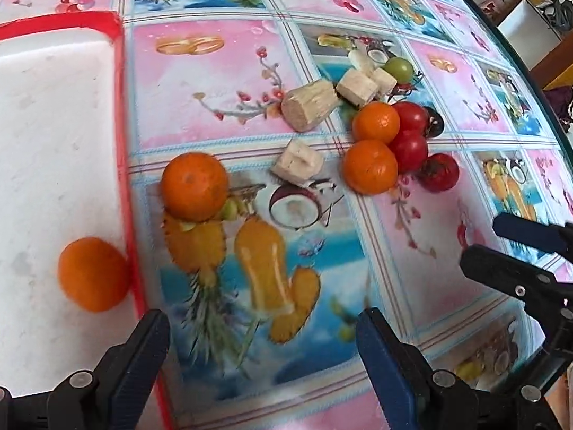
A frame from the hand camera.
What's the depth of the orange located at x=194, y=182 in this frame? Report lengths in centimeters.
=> roughly 15.6 cm
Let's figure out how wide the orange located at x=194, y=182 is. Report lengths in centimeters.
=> roughly 3.5 cm
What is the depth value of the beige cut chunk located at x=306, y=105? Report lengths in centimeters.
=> roughly 19.4 cm
